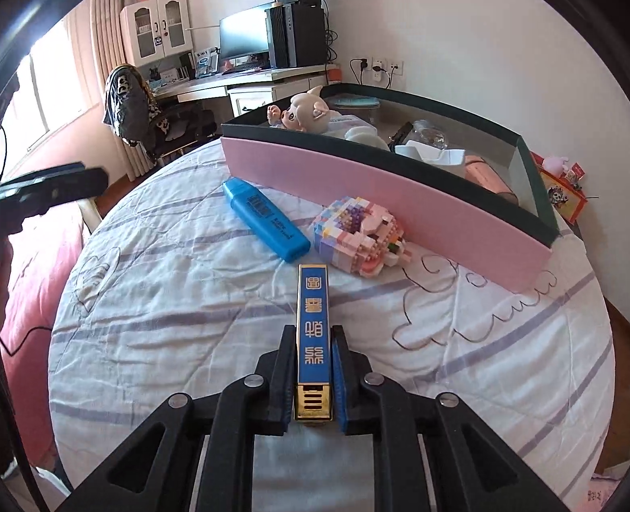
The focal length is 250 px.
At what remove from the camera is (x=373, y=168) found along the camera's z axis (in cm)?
14.8

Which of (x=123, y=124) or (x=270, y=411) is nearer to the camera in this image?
(x=270, y=411)

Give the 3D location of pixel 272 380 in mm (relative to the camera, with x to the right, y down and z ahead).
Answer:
(-14, 41, 74)

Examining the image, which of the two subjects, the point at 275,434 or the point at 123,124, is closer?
the point at 275,434

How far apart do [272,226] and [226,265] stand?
0.040m

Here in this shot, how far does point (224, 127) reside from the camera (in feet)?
0.665

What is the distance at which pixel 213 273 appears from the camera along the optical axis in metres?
0.152

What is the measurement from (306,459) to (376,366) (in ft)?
0.184

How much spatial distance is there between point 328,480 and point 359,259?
0.116 metres

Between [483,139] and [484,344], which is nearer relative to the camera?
[484,344]

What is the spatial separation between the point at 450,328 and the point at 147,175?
249.2cm

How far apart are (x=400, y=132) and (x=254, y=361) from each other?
0.890ft

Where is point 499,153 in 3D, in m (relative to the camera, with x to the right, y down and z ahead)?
(0.252, -0.146, 0.250)

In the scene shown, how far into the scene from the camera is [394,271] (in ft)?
0.486

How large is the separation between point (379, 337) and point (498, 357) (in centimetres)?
7.4

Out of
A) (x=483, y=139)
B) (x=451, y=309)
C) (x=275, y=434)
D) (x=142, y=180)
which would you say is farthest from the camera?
(x=142, y=180)

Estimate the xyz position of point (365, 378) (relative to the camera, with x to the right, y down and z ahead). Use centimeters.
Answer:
(1.7, 3.9, 7.2)

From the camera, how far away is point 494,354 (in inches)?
4.12

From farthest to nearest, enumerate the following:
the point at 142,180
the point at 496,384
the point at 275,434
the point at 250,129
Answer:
the point at 142,180 > the point at 250,129 > the point at 496,384 > the point at 275,434

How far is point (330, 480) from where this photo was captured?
0.073 metres

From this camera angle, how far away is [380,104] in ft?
1.025

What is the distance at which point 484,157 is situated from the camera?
0.267m

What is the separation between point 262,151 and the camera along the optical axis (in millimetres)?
194
